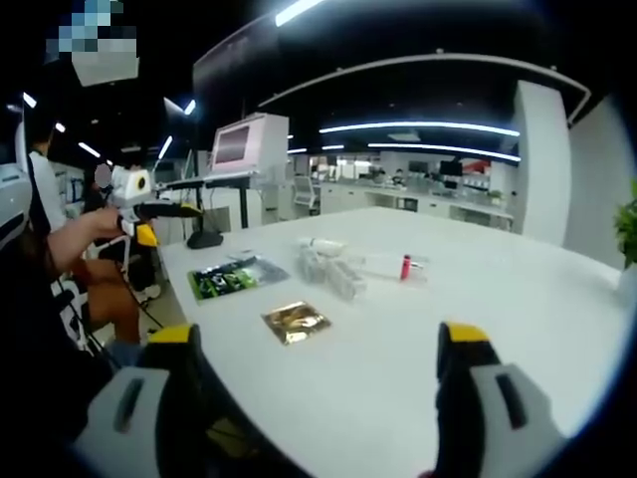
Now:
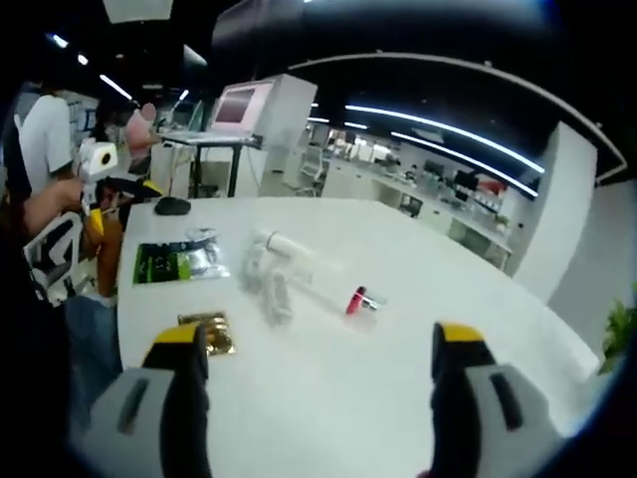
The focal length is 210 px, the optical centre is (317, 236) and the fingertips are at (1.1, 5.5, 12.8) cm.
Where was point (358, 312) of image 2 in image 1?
[410, 275]
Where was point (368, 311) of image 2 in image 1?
[417, 271]
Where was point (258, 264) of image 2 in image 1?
[316, 259]
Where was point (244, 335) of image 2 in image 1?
[329, 311]
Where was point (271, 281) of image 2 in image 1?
[334, 267]
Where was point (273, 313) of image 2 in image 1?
[348, 288]
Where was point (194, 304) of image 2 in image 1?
[270, 302]
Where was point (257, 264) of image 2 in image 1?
[316, 259]
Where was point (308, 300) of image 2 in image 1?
[367, 276]
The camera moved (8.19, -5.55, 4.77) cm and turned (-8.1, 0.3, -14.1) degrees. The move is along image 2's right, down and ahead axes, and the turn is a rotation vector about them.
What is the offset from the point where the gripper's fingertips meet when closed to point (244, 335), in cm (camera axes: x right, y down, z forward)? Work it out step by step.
In image 1: (329, 311)
Lens distortion: too large to triangulate
Estimated depth ≈ 21.6 cm
Right of the camera ≈ -8.6 cm
Down from the camera ≈ 11.6 cm
From the fingertips = (right, down, depth) − fingertips = (-8.6, 11.6, 21.6) − (1.1, 5.5, 12.8) = (-9.7, 6.1, 8.8) cm
Between the fingers? no
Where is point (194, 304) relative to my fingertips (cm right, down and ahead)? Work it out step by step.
In image 1: (270, 302)
Lens distortion: too large to triangulate
Estimated depth ≈ 22.9 cm
Right of the camera ≈ -16.1 cm
Down from the camera ≈ 8.9 cm
From the fingertips = (right, down, depth) − fingertips = (-16.1, 8.9, 22.9) − (1.1, 5.5, 12.8) = (-17.2, 3.4, 10.1) cm
Between the fingers? no
